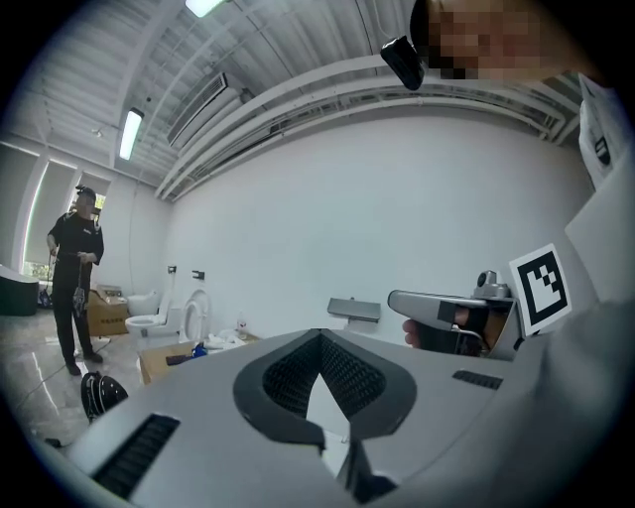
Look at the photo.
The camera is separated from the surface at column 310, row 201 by 41.3 in.
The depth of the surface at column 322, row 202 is 39.7 in.
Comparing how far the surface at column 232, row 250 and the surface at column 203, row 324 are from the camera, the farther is the surface at column 232, row 250.
